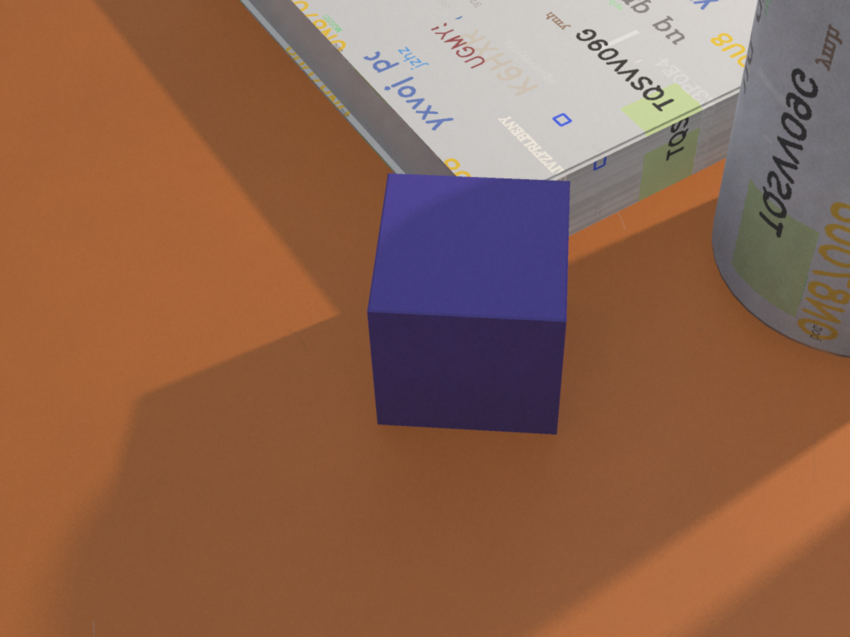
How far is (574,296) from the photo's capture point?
1.164 ft

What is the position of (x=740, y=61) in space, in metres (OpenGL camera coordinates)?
(0.088, 0.072, -0.375)

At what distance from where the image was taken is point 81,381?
341mm

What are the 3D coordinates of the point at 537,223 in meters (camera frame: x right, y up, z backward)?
(0.026, 0.022, -0.312)

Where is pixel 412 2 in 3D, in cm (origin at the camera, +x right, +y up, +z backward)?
(-0.4, 9.3, -39.5)

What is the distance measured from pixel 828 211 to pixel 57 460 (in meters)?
0.19

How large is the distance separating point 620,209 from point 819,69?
0.10 m

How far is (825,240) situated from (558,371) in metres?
0.07

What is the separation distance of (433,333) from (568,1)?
0.460 feet

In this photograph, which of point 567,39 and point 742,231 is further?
point 567,39

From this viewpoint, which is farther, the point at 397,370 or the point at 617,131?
the point at 617,131

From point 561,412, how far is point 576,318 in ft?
0.10

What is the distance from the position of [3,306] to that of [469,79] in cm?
14.0

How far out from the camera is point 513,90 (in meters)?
0.37

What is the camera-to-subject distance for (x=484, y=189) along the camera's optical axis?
319 millimetres

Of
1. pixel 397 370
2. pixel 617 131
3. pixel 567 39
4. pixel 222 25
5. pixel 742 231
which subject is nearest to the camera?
pixel 397 370

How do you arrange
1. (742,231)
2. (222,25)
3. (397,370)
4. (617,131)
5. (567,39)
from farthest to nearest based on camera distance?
(222,25) → (567,39) → (617,131) → (742,231) → (397,370)

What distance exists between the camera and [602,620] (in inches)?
11.61

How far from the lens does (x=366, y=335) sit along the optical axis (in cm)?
34.8

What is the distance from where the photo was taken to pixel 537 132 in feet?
1.18

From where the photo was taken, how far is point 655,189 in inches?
14.84

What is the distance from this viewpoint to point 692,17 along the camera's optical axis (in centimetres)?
38.7

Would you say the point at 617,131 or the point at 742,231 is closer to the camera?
the point at 742,231
